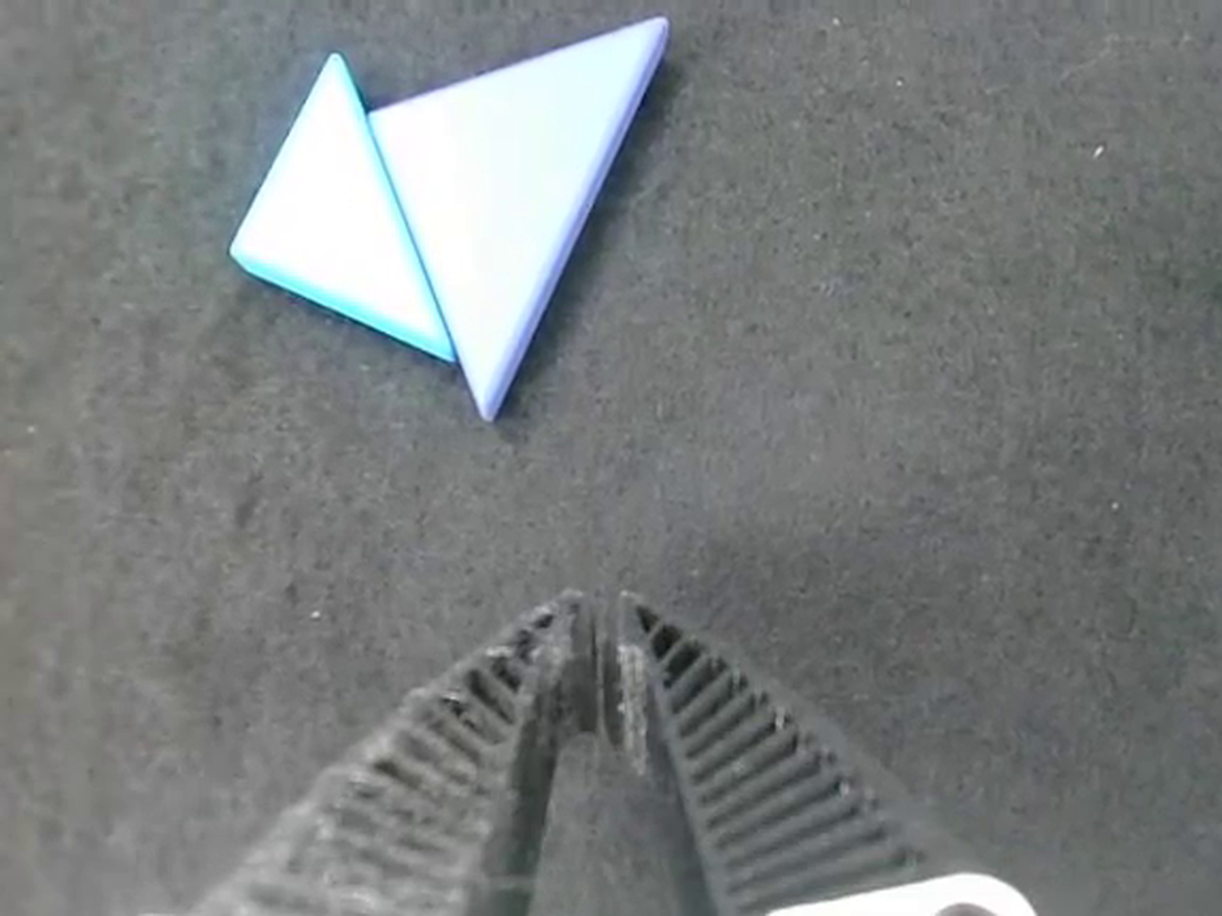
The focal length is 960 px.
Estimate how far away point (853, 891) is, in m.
0.08
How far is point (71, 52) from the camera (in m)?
0.15
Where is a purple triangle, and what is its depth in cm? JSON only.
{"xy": [515, 179], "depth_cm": 14.5}
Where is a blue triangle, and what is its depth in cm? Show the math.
Position in the image: (336, 213)
Edge pixels: (238, 264), (398, 205)
Apparent span = √((398 − 238)² + (264 − 205)²) = 171 px
Physical span ≈ 2.5 cm
Distance = focal length × physical span / apparent span = 960 × 2.5 / 171 = 14.0 cm
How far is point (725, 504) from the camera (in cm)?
15.3
